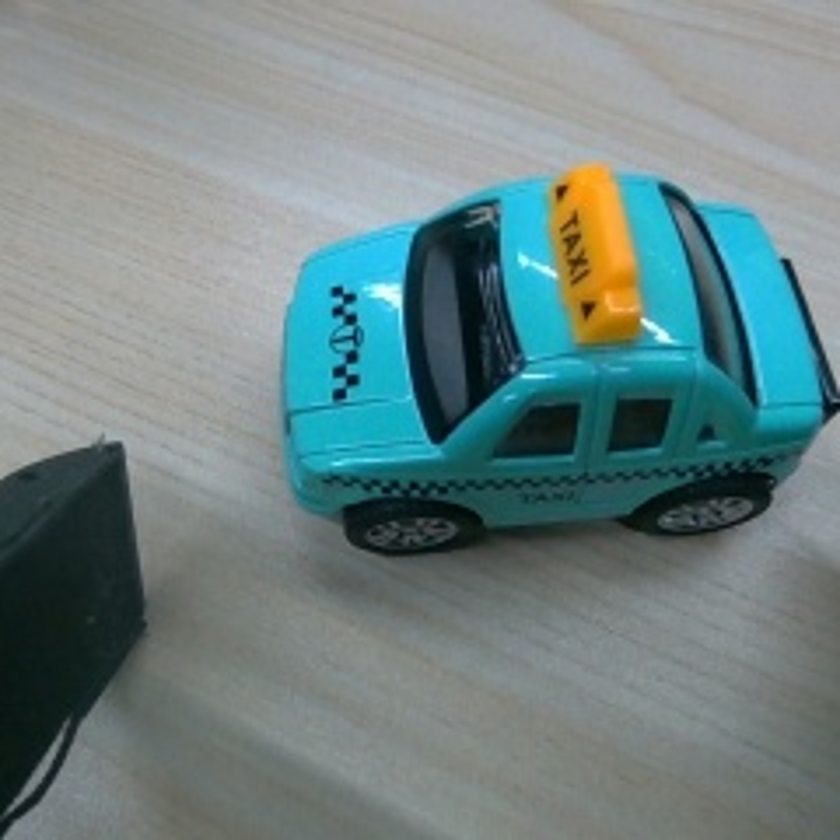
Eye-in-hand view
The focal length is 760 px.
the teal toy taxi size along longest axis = 6 cm
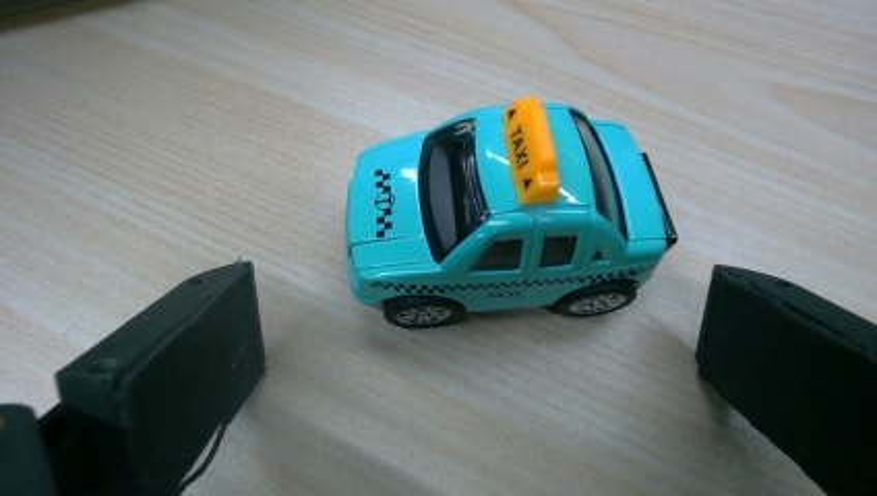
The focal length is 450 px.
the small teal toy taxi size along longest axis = 6 cm
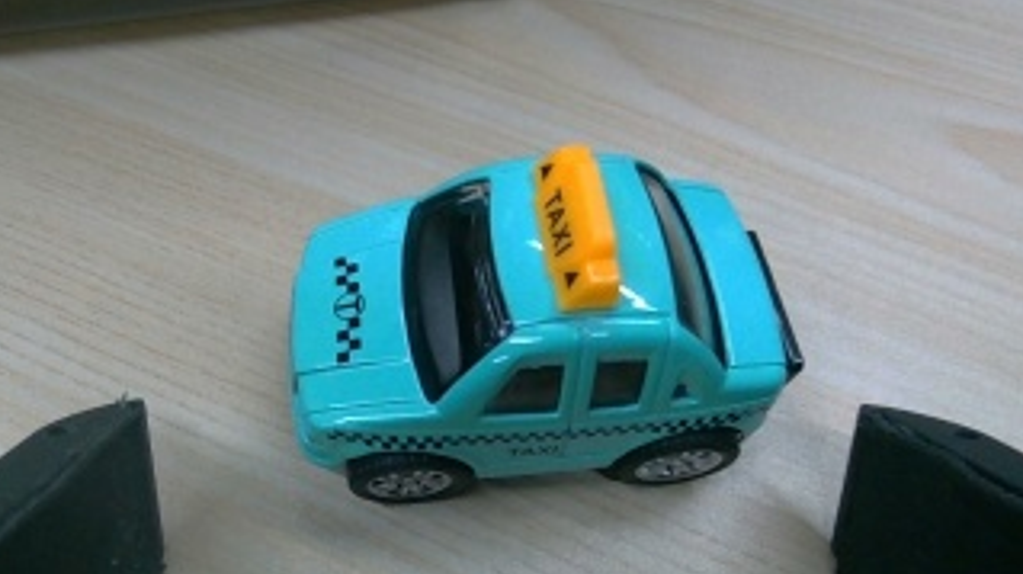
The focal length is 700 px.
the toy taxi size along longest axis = 6 cm
